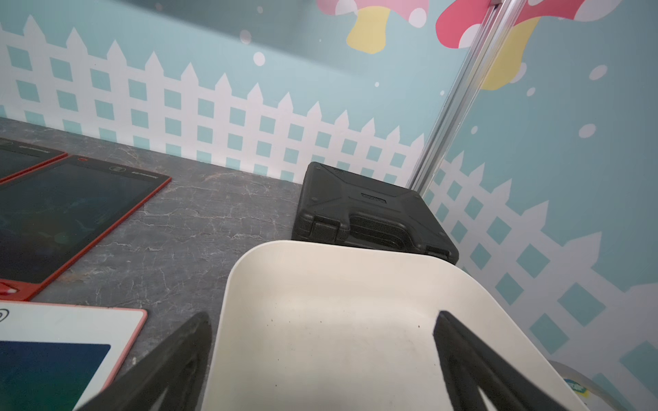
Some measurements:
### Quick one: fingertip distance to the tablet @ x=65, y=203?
~36 centimeters

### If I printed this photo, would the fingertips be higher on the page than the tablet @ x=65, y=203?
no

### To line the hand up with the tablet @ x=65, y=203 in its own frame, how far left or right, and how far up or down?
31 centimeters to the left / 4 centimeters down

